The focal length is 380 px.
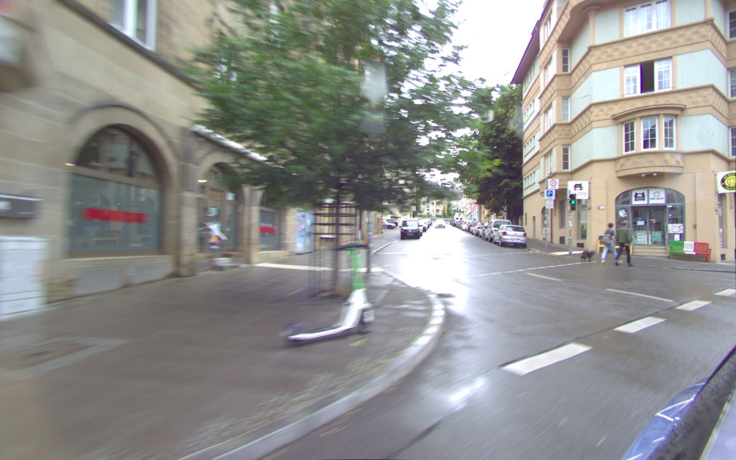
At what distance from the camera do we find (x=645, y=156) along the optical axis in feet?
64.2

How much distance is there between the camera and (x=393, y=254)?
1893cm

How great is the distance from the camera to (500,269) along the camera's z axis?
522 inches

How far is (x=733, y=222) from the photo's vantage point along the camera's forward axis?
809 inches

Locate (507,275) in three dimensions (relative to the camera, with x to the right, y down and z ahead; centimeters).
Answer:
(448, 149, 1179)

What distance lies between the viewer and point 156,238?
919 centimetres

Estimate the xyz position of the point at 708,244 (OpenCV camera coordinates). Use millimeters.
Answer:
(16908, 907, 18593)

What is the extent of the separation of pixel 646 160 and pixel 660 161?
60cm

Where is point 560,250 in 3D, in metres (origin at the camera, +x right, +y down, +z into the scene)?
(10.73, 1.30, 20.70)

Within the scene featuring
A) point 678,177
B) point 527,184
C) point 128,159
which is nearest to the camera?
point 128,159

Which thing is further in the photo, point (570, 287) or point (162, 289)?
point (570, 287)

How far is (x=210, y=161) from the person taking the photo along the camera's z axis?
1059 centimetres

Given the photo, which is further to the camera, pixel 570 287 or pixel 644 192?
pixel 644 192

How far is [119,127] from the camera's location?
7.90m

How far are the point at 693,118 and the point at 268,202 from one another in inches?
876

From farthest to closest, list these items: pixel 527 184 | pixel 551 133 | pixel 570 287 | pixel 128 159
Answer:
pixel 527 184 > pixel 551 133 > pixel 128 159 > pixel 570 287

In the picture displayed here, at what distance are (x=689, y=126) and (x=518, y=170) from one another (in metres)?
21.0

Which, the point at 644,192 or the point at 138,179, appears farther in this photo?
the point at 644,192

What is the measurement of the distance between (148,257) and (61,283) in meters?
1.99

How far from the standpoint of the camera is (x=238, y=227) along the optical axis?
496 inches

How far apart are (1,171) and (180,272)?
4212 millimetres

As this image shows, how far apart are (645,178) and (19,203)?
24.9 metres

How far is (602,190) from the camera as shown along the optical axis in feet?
69.5
